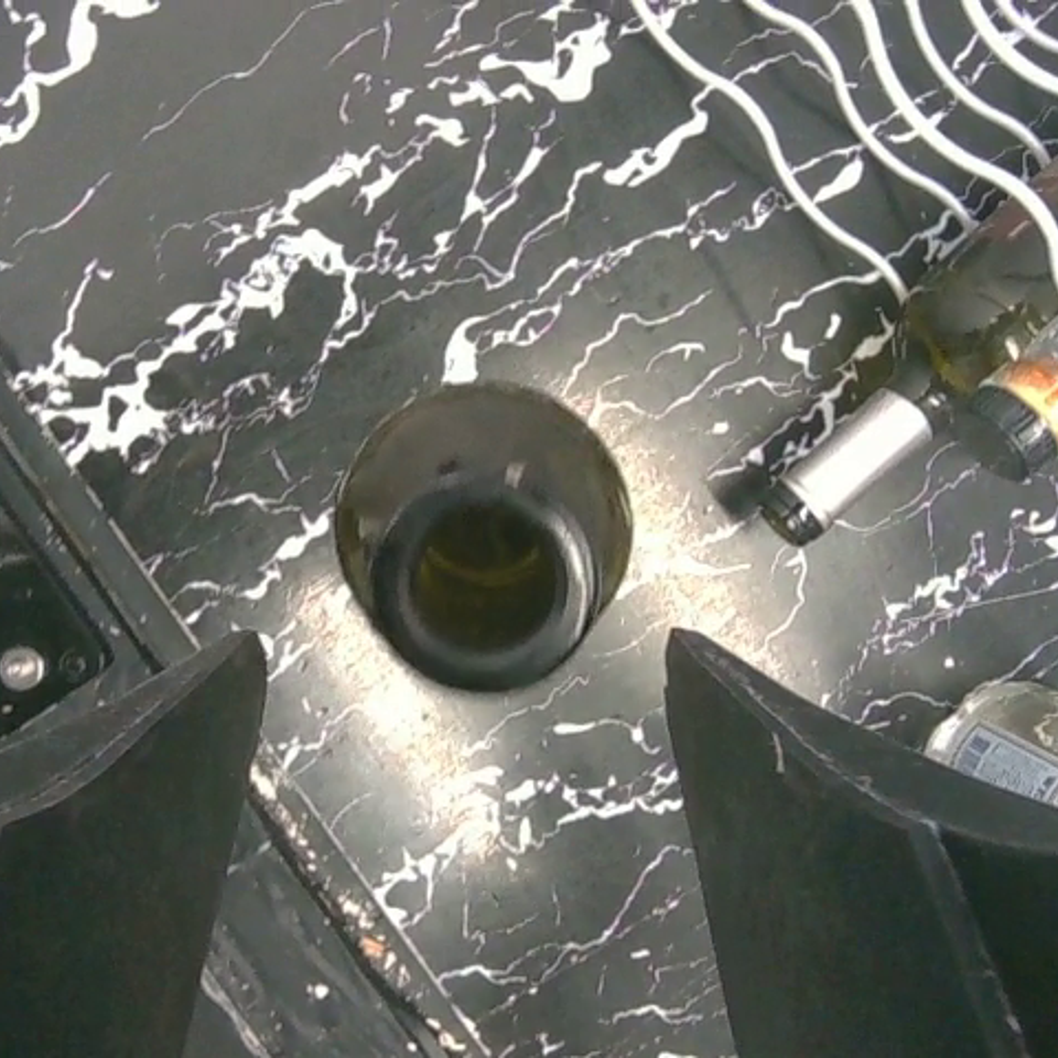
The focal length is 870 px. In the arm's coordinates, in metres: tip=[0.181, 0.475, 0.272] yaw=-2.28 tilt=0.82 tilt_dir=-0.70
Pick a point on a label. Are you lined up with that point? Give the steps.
Label: pixel (990, 754)
Where the gripper would land if lowered straight down: (462, 652)
Gap right in the image ≈ 0.217 m
Gap up in the image ≈ -0.080 m
Image right, in the arm's axes = (cos(yaw), sin(yaw)) = (cos(-2.28), sin(-2.28)) = (-0.651, -0.759)
Image up, in the arm's axes = (-sin(yaw), cos(yaw)) = (0.759, -0.651)
Move = gap right × image right + gap up × image up = 0.217 × (-0.651, -0.759) + (-0.080) × (0.759, -0.651) = (-0.202, -0.113) m
Target = tip + move = (0.181, 0.475) + (-0.202, -0.113) = (-0.021, 0.362) m
Distance to move = √((-0.202)² + (-0.113)²) = 0.231 m
Lined up (within 0.02 m)? 0.231 ≥ 0.02, so no
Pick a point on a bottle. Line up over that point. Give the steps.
Bottle: pixel (481, 523)
Where the gripper would land if lowered straight down: (462, 652)
Gap right in the image ≈ 0.003 m
Gap up in the image ≈ 0.022 m
Image right, in the arm's axes = (cos(yaw), sin(yaw)) = (cos(-2.28), sin(-2.28)) = (-0.651, -0.759)
Image up, in the arm's axes = (-sin(yaw), cos(yaw)) = (0.759, -0.651)
Move = gap right × image right + gap up × image up = 0.003 × (-0.651, -0.759) + 0.022 × (0.759, -0.651) = (0.015, -0.017) m
Target = tip + move = (0.181, 0.475) + (0.015, -0.017) = (0.196, 0.458) m
Distance to move = √(0.015² + (-0.017)²) = 0.023 m
Lined up already (within 0.02 m)? 0.023 ≥ 0.02, so no
